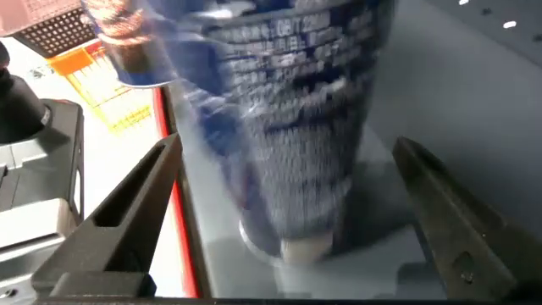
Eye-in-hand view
Tell me the distance between the camera and the point at <466, 152>. In centimetres, please.
20.1

The point at <20, 284> or the point at <384, 163>: which one is farther away from the camera?
point at <20, 284>

Depth to the point at <81, 280>, please. In centimetres, please.
6.2

I'm checking: the point at <467, 210> further than 20 centimeters from the camera? Yes or no?
no

Find the distance between the point at <467, 210> and the point at <353, 197>. In centimetres, please.
11.0

